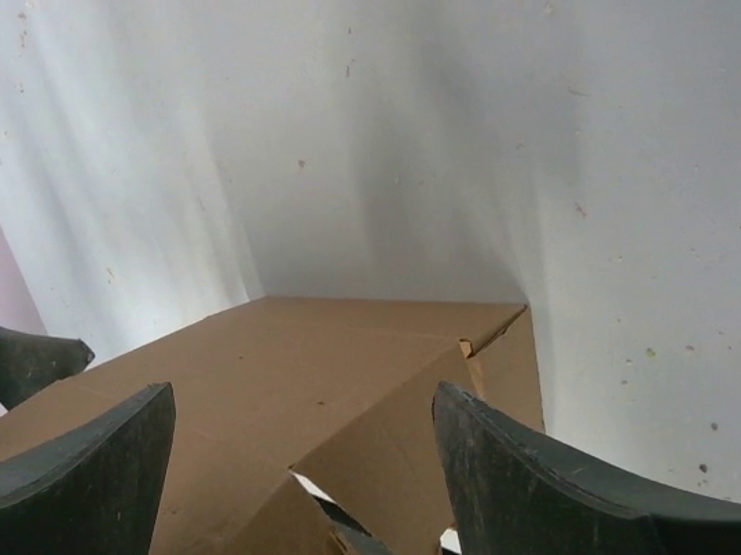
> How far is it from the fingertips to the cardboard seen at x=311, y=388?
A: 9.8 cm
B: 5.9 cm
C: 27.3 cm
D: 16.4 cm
B
